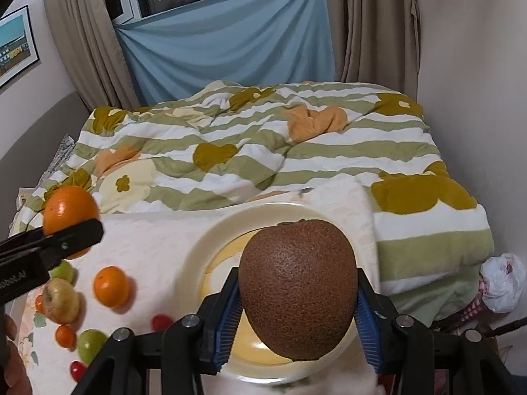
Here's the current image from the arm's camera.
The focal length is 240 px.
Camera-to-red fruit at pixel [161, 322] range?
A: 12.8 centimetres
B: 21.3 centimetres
B: 21.3 centimetres
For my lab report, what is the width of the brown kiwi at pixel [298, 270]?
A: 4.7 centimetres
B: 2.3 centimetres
A: 4.7 centimetres
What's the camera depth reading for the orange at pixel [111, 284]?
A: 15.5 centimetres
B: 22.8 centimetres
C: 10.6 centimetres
B: 22.8 centimetres
